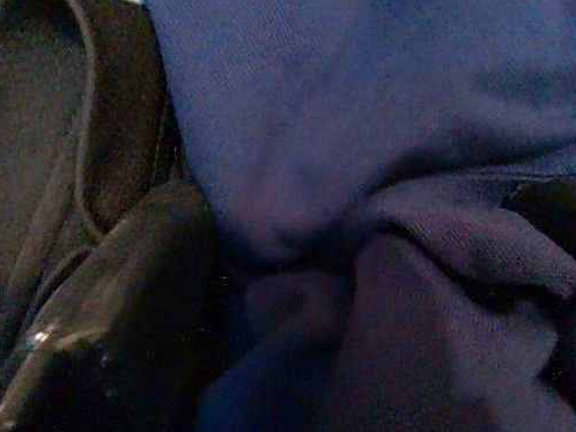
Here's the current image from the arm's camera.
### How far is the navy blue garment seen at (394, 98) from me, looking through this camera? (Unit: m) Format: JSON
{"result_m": 0.090}

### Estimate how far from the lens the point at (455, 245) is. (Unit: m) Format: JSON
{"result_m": 0.080}

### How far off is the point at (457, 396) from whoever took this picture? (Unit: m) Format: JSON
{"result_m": 0.071}

